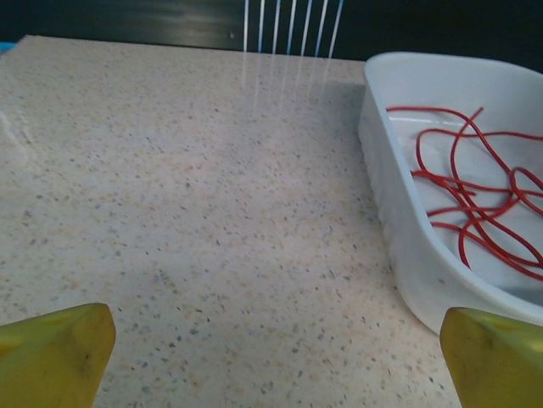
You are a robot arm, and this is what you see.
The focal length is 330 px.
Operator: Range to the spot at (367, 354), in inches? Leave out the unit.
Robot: 6.7
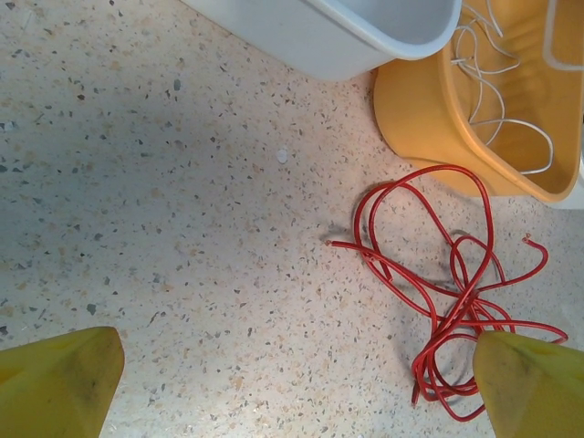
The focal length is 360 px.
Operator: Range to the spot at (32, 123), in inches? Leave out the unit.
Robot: 5.3
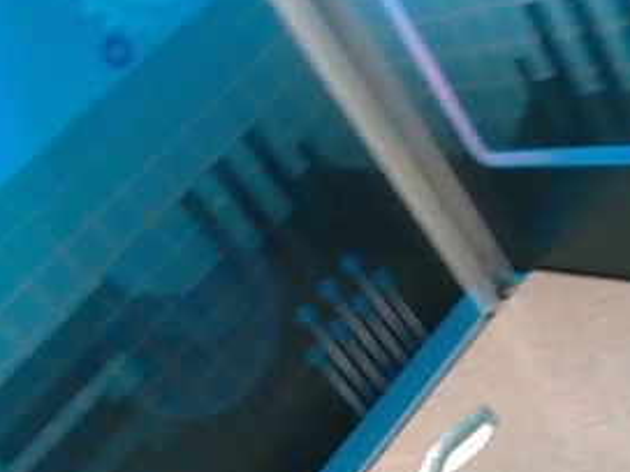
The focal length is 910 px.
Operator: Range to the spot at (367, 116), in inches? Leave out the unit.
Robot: 36.3
